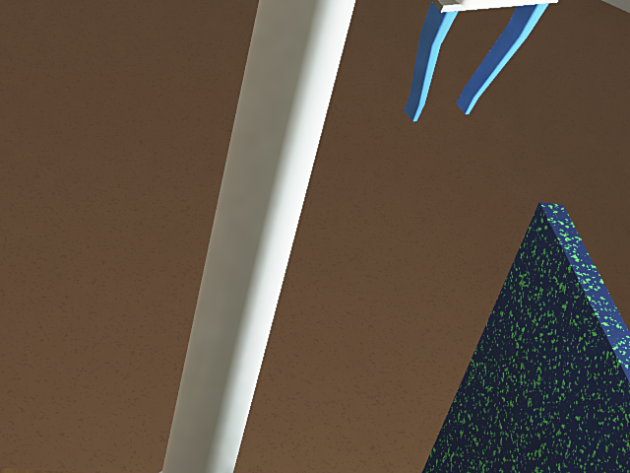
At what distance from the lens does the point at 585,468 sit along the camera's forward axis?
103.0cm

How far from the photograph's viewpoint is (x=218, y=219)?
2.734 ft

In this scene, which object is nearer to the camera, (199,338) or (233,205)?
(233,205)

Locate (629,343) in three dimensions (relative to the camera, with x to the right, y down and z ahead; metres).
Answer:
(0.211, 0.072, 1.023)

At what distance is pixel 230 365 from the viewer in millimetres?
894

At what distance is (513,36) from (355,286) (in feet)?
4.787

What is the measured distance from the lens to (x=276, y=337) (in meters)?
2.425

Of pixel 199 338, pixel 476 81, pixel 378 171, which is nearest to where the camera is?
pixel 199 338

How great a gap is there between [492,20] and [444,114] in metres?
0.532

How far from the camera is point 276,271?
847 millimetres

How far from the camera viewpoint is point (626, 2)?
12.668 ft

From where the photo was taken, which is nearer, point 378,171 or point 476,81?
point 476,81

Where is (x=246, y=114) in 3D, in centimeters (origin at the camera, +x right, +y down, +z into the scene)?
(-3.5, -6.2, 77.4)

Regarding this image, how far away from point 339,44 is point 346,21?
0.014 m

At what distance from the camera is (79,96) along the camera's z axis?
2.843 meters

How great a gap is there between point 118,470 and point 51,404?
0.149 meters

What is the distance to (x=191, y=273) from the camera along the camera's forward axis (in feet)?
8.200

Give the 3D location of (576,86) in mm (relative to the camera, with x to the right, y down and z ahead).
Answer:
(590, -339, 3447)

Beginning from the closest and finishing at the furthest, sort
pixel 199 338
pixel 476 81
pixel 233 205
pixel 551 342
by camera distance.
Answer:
pixel 233 205 → pixel 199 338 → pixel 551 342 → pixel 476 81

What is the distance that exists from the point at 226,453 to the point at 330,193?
1.863 metres

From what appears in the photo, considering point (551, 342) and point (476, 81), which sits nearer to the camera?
point (551, 342)

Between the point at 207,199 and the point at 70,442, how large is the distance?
685 millimetres

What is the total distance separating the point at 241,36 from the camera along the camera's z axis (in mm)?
3203
